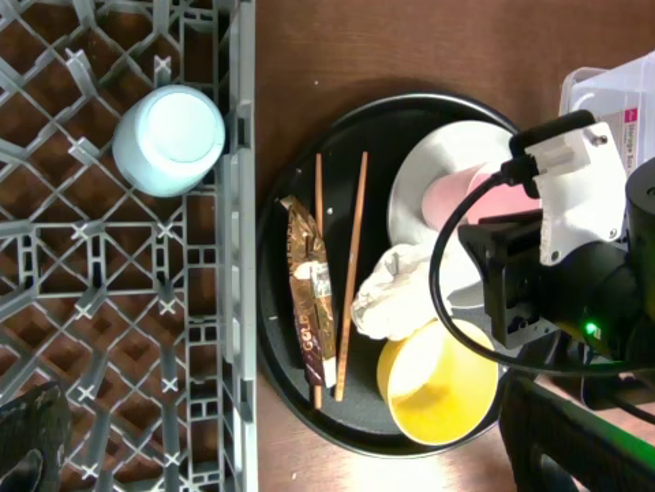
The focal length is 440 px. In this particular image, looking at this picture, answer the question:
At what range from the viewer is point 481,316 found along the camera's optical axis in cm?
49.3

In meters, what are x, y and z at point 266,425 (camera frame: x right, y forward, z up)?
(-0.058, 0.417, -0.171)

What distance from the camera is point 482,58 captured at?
1.565 feet

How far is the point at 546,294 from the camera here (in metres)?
0.268

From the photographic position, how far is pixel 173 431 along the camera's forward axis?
358 mm

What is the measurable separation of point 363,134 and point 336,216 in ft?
0.271

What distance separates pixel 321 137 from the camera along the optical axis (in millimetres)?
398

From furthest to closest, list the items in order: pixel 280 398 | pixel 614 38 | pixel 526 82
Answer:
pixel 614 38, pixel 526 82, pixel 280 398

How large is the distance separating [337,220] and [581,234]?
21.4 cm

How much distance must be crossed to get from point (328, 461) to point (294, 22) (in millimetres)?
422

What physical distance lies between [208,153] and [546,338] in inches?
16.78

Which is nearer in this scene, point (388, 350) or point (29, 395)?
point (29, 395)

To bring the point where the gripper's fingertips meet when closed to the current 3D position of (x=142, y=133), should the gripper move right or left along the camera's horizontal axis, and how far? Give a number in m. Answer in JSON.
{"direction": "left", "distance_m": 0.103}

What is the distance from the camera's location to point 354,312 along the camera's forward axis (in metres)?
0.417

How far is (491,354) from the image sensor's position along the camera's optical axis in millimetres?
300

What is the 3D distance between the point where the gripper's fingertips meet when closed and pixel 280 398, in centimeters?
32.9

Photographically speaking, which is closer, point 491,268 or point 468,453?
point 491,268

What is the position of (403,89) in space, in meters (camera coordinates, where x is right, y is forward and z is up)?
(0.074, 0.445, 0.154)

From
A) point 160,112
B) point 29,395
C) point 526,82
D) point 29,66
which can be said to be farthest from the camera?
point 526,82

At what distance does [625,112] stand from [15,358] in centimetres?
58.3

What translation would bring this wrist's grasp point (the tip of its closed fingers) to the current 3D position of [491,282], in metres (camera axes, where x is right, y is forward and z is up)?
(0.106, 0.178, 0.012)

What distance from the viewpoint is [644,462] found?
0.064 metres

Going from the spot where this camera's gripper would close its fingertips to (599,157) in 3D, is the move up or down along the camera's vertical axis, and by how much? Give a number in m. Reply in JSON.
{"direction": "up", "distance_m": 0.079}

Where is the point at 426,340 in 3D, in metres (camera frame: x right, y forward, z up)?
(0.099, 0.458, -0.096)

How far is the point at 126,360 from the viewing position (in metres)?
0.363

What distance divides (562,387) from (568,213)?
362mm

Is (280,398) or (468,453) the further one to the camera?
(468,453)
